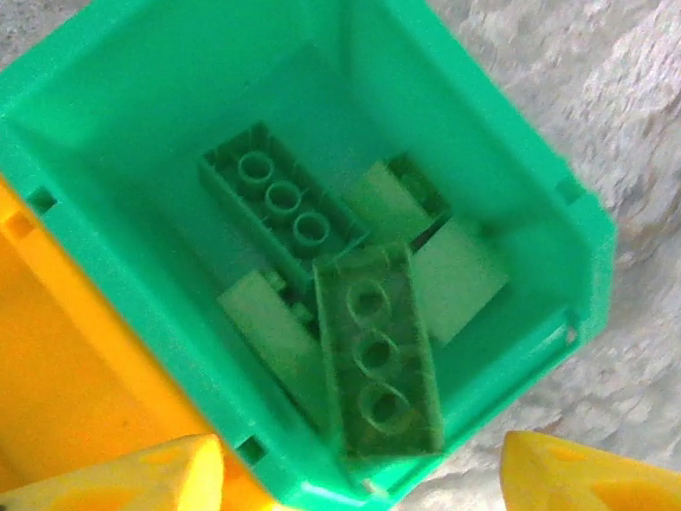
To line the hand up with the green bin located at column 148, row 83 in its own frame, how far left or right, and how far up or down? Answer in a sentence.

The in-plane displacement from the gripper axis to the green bin located at column 148, row 83 amounts to 2.7 inches left and 2.6 inches up.

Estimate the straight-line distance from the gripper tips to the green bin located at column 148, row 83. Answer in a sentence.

From the fingertips, the distance to the green bin located at column 148, row 83 comes to 5.3 inches.

